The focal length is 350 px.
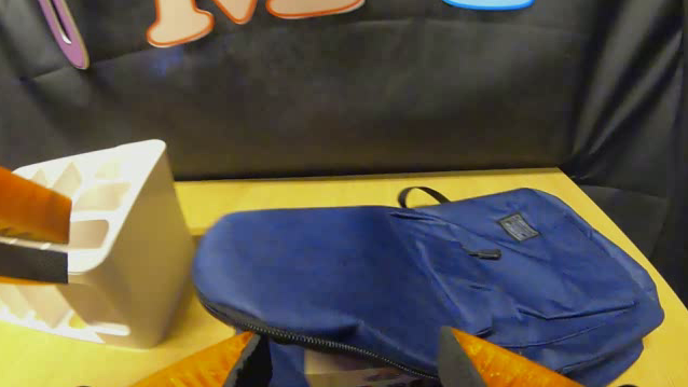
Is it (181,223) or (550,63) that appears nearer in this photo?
(181,223)

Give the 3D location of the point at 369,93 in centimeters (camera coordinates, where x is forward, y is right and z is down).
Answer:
(56.6, 4.3, -19.4)

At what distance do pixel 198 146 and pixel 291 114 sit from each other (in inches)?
8.38

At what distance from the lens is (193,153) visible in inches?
26.07

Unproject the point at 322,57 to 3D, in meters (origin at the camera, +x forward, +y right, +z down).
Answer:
(0.530, -0.036, -0.254)

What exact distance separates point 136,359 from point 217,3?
0.598 m

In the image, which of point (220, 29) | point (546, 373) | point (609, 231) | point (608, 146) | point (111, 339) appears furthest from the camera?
point (608, 146)

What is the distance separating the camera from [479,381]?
96 millimetres

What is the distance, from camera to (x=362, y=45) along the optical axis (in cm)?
51.6

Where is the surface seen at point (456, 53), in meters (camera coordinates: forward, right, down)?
(0.518, 0.189, -0.269)

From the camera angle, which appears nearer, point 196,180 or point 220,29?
point 220,29

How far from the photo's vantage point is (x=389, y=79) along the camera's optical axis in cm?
54.9

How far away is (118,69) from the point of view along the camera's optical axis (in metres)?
0.537

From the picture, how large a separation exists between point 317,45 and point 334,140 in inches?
7.79

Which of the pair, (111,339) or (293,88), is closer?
(111,339)

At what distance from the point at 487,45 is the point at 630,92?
1.188 feet

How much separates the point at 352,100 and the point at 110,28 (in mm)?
512

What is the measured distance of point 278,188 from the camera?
0.649 metres

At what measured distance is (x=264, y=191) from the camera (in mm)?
644

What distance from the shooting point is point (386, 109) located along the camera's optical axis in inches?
22.93

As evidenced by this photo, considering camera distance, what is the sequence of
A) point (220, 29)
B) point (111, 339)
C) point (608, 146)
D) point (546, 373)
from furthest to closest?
point (608, 146), point (220, 29), point (111, 339), point (546, 373)

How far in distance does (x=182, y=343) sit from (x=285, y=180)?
41.7 centimetres

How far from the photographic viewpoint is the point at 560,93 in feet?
1.777
